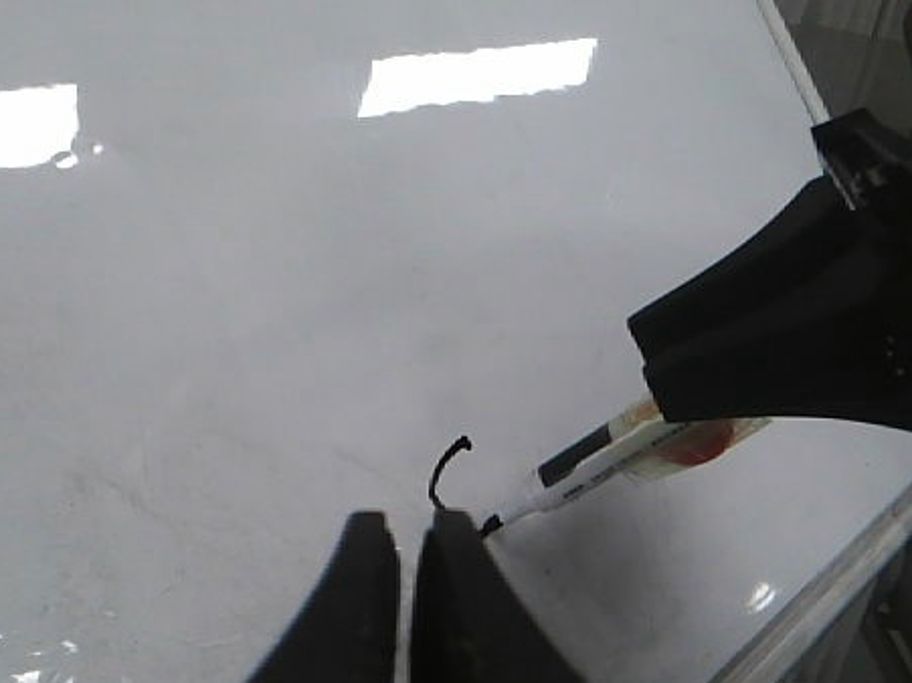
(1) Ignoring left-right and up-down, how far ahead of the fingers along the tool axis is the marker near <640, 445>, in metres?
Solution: The marker near <640, 445>: 0.179 m.
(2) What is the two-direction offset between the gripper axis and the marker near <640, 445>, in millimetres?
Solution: It's 74 mm to the right and 81 mm down in the gripper's frame.
